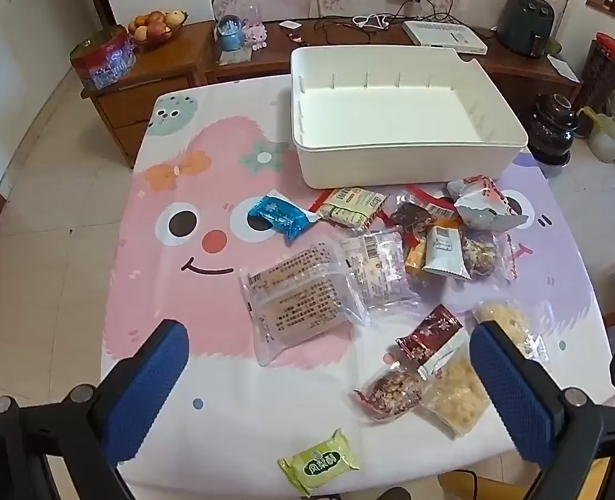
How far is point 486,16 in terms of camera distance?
1.168 metres

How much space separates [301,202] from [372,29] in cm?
118.3

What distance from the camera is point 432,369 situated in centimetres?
30.0

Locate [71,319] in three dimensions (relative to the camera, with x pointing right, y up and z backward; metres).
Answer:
(-0.897, -0.276, -1.025)

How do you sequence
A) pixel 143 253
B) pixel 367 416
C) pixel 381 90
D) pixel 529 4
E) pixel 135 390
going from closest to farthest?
pixel 135 390, pixel 367 416, pixel 143 253, pixel 381 90, pixel 529 4

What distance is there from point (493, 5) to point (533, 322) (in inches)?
63.20

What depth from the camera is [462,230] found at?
0.362 meters

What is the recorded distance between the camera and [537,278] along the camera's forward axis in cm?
35.1

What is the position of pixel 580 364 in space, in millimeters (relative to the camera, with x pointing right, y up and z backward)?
(330, -149, -292)

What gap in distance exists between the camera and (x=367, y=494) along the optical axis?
75.0cm

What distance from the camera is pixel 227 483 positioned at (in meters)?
0.273

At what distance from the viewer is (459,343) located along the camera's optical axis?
0.321 m

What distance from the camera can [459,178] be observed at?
412mm

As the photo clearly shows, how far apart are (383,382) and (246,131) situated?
40.4cm

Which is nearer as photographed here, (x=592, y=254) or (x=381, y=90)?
(x=381, y=90)

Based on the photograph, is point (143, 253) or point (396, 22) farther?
point (396, 22)

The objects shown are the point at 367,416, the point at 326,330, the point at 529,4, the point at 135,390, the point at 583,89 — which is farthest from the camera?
the point at 583,89

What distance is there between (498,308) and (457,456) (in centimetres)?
16.4

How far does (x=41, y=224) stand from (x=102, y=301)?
646 millimetres

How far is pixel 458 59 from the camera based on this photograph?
46.6 centimetres

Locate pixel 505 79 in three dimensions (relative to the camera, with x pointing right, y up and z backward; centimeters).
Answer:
(84.1, 71.9, -111.2)

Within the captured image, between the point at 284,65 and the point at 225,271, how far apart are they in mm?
986

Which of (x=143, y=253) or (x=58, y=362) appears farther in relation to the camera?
(x=58, y=362)
